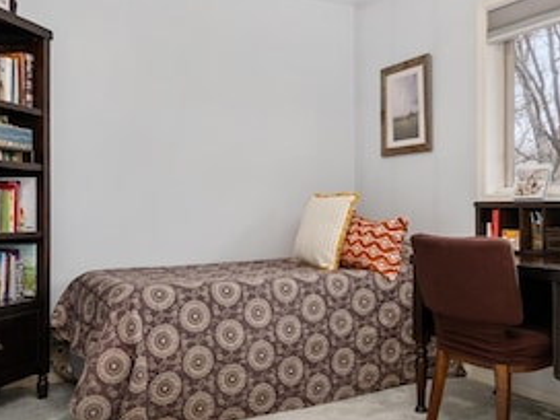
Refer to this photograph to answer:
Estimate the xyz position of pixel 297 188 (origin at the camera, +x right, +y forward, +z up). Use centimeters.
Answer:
(13, 433, 15)

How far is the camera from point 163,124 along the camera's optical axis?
12.7ft

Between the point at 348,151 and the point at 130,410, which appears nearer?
the point at 130,410

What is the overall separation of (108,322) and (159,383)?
33 cm

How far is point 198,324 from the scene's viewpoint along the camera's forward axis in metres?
2.77

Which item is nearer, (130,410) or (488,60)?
(130,410)

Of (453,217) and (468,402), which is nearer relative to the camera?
(468,402)

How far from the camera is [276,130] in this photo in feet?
13.9

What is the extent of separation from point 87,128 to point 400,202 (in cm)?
197

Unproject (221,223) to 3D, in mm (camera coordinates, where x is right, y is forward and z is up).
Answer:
(-366, 4072, -81)

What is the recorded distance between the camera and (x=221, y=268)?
3605 mm

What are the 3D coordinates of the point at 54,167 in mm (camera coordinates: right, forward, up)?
(-1225, 3515, 237)

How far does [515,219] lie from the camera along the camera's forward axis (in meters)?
3.04

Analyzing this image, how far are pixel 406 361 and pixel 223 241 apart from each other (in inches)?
55.7

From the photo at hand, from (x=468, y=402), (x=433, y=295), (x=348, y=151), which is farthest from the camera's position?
(x=348, y=151)

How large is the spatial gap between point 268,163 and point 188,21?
3.42 ft

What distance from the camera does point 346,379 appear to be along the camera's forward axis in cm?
313

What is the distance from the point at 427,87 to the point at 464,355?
1.86 m

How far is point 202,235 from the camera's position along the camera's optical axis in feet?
13.1

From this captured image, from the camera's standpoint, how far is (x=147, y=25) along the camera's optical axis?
3798mm

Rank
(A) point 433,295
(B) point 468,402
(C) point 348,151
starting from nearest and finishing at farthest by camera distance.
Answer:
(A) point 433,295
(B) point 468,402
(C) point 348,151

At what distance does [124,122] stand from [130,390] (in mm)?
1714

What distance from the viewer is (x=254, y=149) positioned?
13.7ft
